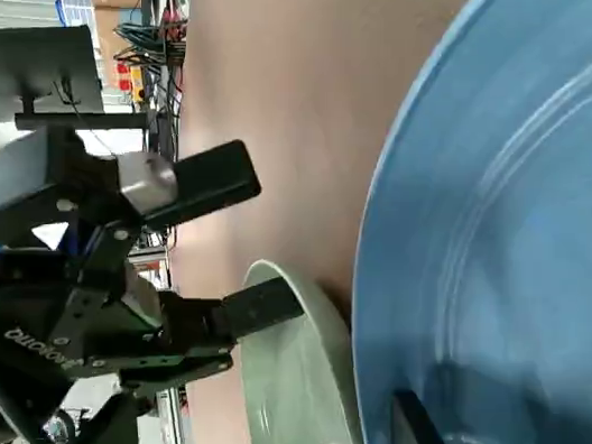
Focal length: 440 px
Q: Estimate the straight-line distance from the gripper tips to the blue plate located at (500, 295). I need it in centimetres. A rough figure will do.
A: 9 centimetres
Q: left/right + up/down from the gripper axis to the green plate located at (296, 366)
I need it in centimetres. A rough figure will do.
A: right: 1 centimetre, down: 4 centimetres
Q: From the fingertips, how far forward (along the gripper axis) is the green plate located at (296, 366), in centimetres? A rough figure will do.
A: 12 centimetres
